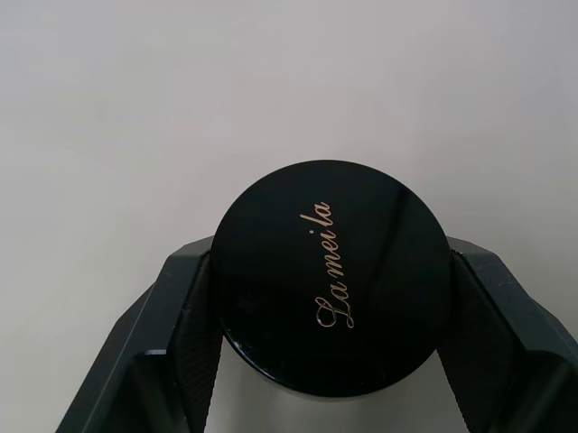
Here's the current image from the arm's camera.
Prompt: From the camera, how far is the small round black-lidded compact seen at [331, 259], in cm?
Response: 7.4 cm

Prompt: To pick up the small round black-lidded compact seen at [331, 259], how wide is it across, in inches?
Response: 1.9 in

